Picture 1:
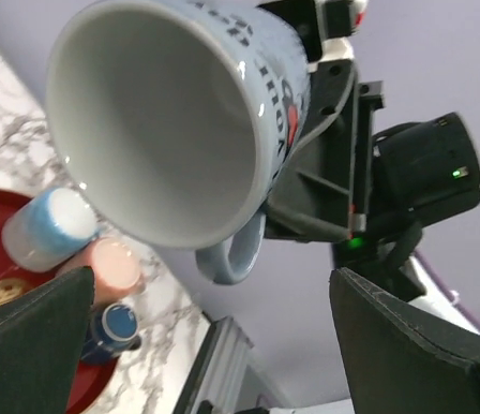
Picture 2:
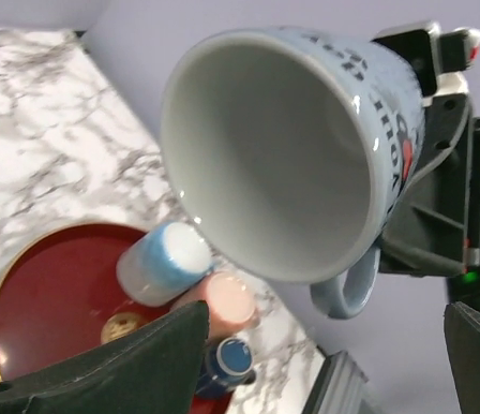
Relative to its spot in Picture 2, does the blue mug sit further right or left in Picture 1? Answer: left
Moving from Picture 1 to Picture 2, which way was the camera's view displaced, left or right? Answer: left
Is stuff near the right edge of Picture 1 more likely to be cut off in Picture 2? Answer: yes
